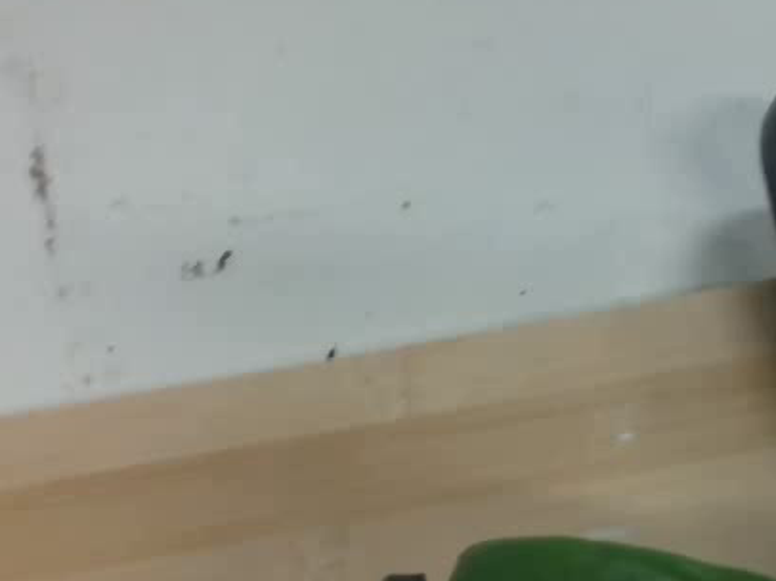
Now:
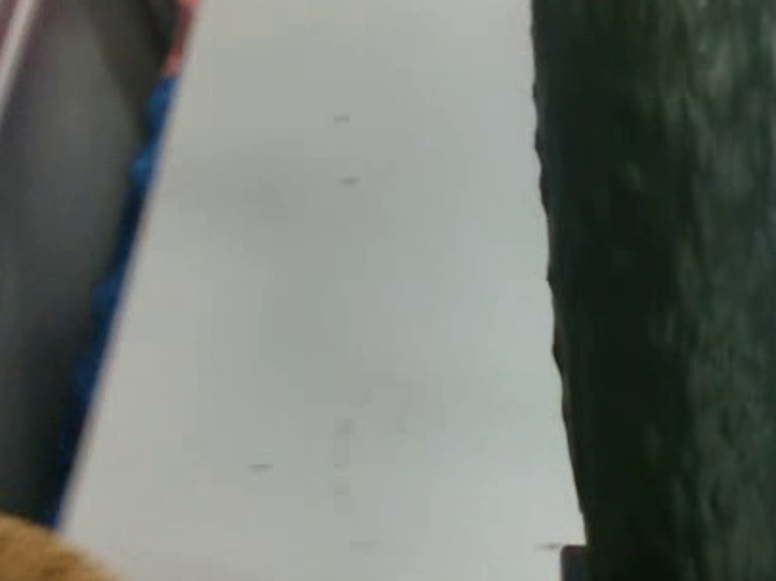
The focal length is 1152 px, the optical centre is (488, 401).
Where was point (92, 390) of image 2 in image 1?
out of view
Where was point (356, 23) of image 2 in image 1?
out of view
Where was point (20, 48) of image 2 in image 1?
out of view
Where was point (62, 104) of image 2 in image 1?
out of view
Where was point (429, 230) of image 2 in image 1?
out of view
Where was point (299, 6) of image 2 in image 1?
out of view
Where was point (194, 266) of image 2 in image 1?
out of view
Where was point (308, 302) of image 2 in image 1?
out of view
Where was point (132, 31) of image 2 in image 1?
out of view
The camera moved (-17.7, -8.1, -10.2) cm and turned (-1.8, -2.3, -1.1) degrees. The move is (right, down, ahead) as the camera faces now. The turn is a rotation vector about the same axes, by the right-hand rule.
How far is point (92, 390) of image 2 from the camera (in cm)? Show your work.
Same point in image 1: out of view, so can't triangulate
Estimated depth ≈ 69.6 cm
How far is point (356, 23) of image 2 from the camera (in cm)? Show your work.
Same point in image 1: out of view, so can't triangulate
Estimated depth ≈ 54.8 cm
